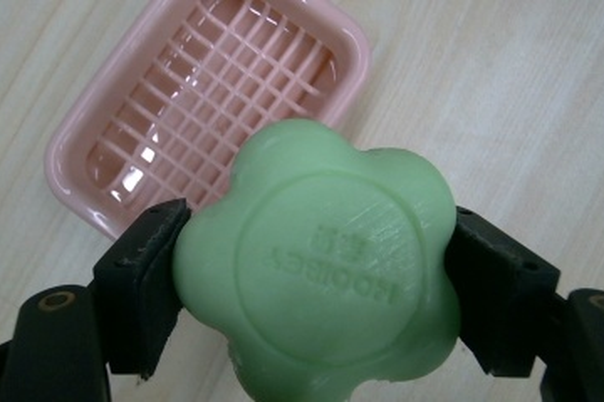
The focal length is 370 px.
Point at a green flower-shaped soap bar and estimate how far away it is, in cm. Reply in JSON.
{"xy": [309, 257], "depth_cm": 7.3}
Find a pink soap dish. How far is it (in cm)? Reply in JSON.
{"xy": [222, 66], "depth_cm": 16.4}
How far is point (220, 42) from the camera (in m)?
0.17
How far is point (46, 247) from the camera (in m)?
0.17
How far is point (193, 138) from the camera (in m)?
0.16
